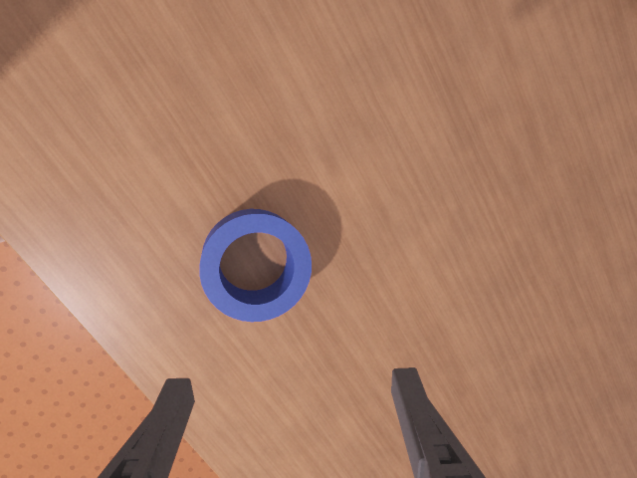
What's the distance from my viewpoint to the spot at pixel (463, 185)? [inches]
19.1
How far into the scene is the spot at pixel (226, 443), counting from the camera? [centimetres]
46.7
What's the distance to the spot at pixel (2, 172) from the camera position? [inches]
14.2
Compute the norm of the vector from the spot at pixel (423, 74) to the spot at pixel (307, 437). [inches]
18.6
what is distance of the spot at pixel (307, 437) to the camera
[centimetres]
49.4
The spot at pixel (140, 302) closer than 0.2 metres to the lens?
No.
